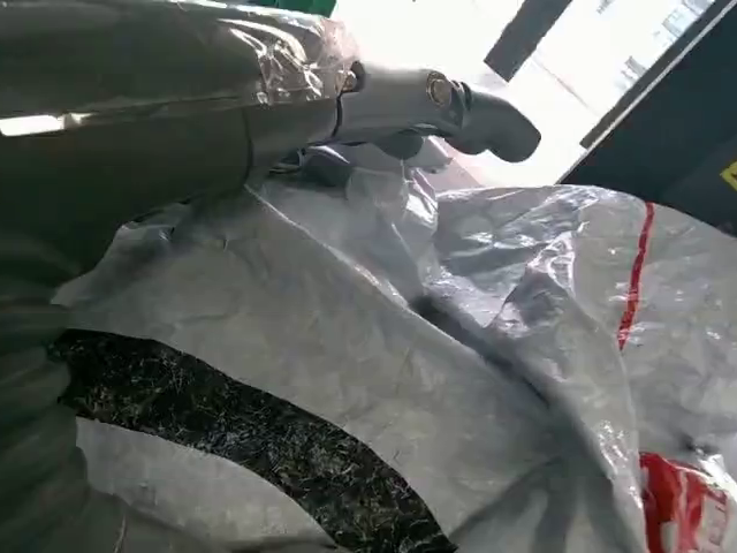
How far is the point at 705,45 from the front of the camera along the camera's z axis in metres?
0.247

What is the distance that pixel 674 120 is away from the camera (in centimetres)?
27.2

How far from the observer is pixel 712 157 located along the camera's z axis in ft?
0.883

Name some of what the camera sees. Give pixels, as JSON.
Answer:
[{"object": "parcel", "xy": [510, 347]}]

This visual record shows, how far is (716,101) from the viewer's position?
25.6cm

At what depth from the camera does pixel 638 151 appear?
291 millimetres

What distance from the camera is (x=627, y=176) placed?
0.301 m
